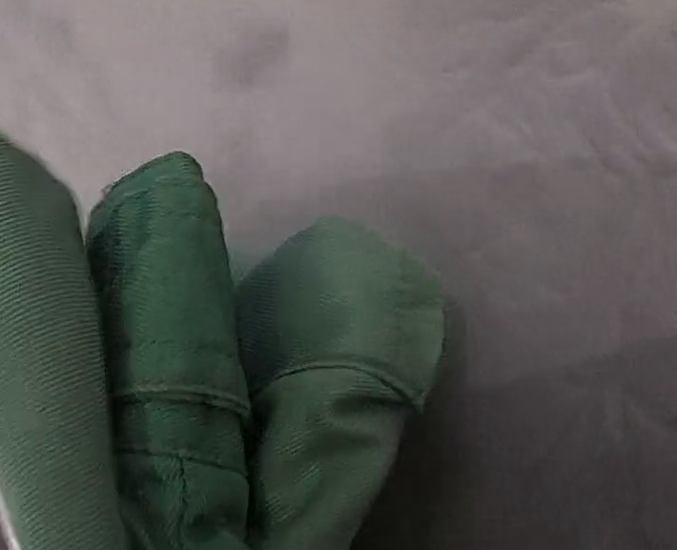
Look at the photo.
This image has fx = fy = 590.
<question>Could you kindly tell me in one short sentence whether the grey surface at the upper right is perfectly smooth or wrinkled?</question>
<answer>The grey surface at the upper right is slightly wrinkled.</answer>
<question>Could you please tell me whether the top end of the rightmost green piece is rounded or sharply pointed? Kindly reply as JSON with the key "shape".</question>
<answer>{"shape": "rounded"}</answer>
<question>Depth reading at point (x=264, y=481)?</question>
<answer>8.5 cm.</answer>
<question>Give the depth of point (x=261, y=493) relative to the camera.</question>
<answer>8.4 cm.</answer>
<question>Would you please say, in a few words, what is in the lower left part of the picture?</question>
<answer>Green fabric with seams</answer>
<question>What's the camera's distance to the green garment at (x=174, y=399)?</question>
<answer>7.8 cm.</answer>
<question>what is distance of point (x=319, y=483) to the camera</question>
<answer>8.6 cm.</answer>
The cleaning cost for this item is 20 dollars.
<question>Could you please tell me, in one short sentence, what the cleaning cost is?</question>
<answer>The cleaning cost is 20 dollars.</answer>
